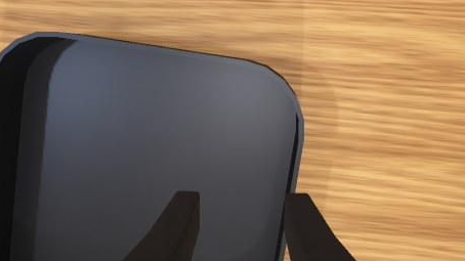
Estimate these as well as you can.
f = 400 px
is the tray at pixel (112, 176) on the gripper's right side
Nope.

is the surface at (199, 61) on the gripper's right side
Nope.

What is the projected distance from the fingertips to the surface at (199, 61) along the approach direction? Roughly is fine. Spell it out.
Seventy-six millimetres.

